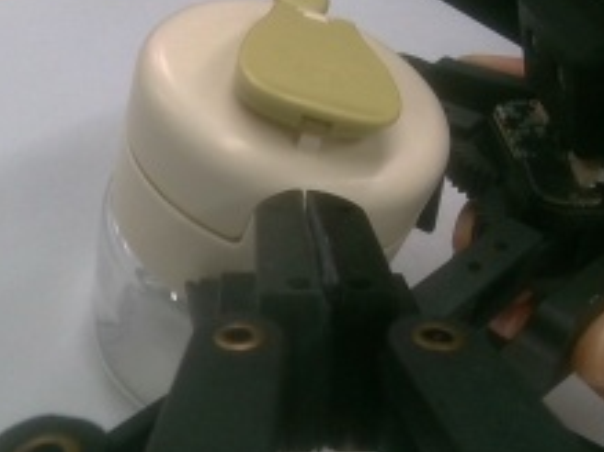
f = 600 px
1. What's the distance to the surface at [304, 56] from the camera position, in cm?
approx. 11.4 cm
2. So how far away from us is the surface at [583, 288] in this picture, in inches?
approx. 5.0 in
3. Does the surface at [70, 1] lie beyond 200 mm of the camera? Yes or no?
yes
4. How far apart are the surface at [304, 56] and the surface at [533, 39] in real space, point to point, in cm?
approx. 6.7 cm
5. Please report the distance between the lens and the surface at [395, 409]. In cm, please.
approx. 7.7 cm
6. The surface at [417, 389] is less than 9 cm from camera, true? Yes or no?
yes
